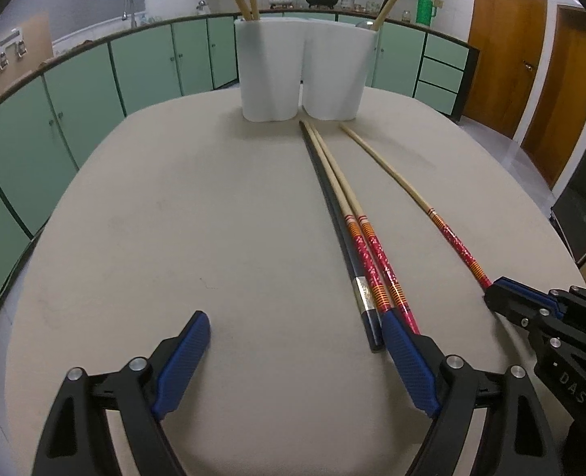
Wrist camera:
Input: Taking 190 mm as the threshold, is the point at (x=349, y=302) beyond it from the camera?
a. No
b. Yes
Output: a
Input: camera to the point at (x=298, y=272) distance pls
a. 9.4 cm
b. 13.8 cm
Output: b
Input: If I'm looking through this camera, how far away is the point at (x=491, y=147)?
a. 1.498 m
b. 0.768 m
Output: a
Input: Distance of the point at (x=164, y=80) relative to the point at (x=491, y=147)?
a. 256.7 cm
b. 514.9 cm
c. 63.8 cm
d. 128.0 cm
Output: a
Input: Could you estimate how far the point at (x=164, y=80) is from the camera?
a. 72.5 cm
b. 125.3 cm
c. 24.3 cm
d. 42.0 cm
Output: b
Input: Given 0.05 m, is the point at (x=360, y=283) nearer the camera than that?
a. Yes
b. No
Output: b
